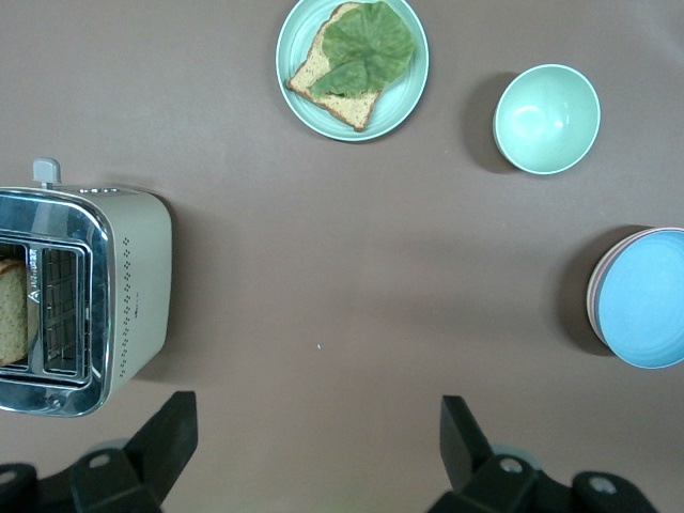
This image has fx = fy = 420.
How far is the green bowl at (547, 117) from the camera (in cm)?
54.4
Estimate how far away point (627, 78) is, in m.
0.56
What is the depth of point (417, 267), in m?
0.61
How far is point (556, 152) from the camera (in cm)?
55.6
